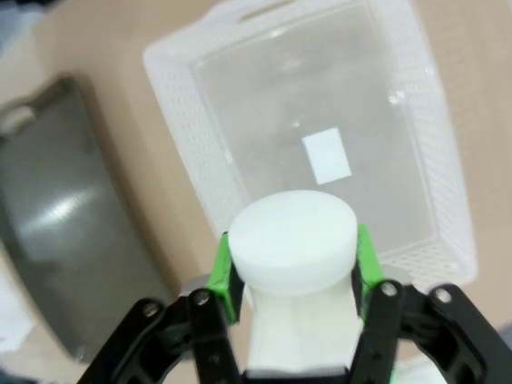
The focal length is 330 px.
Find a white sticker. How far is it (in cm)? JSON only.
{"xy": [323, 147], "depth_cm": 32.3}
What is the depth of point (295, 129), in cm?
32.0
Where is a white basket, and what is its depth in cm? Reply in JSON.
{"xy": [320, 56], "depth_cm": 30.1}
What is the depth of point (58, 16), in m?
0.30
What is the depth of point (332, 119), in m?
0.32
